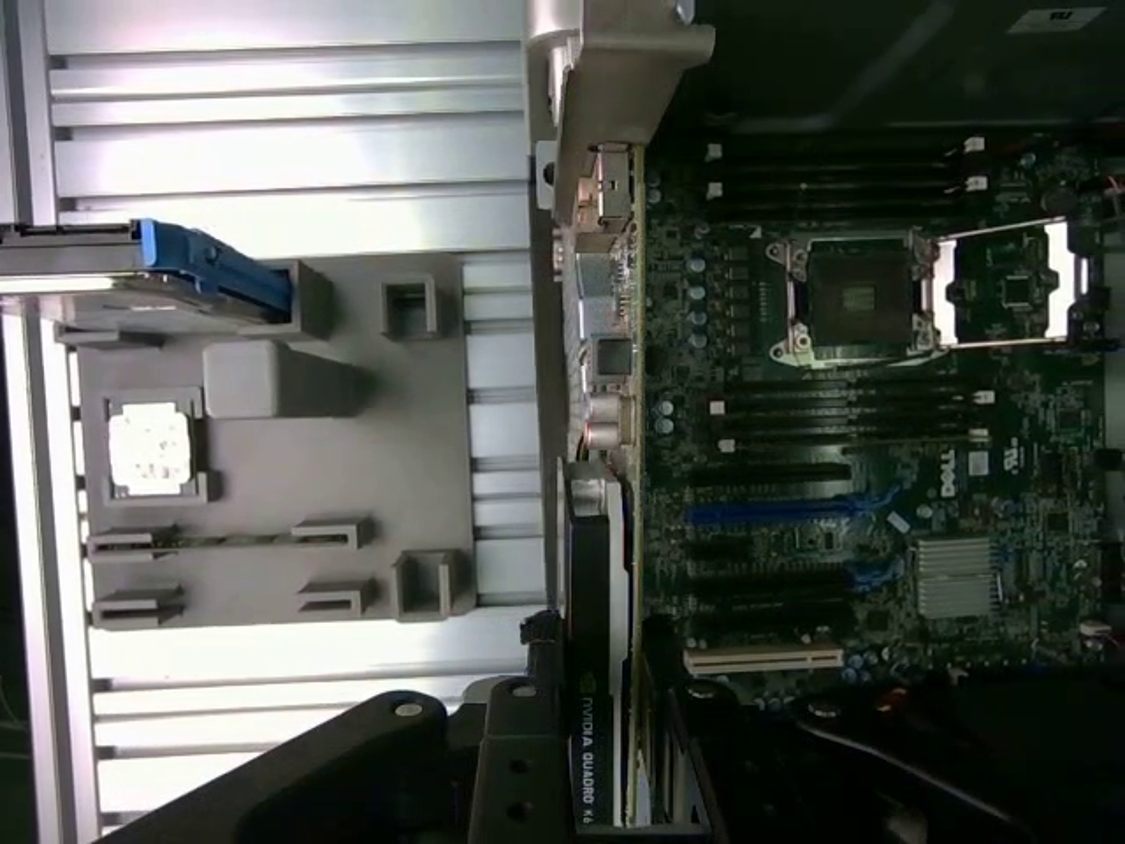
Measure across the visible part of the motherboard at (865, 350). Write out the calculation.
Real size: about 30.5 cm
Opposite edges: (858, 139), (876, 679)
Apparent size = sqrt((876 - 858)^2 + (679 - 139)^2) = 540 px
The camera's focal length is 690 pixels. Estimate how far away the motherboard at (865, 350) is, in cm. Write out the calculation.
Depth = focal length * real size / apparent size = 690 * 30.5 / 540 = 39.0 cm
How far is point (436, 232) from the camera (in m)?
0.398
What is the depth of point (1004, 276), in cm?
38.8
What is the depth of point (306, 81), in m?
0.394
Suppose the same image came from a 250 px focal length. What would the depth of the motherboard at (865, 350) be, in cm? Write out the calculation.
Depth = focal length * real size / apparent size = 250 * 30.5 / 540 = 14.1 cm
